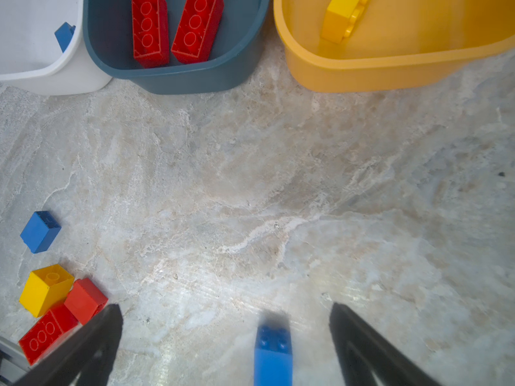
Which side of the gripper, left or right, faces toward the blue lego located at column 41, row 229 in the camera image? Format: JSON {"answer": "left"}
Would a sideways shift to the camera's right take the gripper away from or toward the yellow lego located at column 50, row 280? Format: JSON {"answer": "away from"}
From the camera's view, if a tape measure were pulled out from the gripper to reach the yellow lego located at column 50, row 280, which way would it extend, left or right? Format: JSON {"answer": "left"}
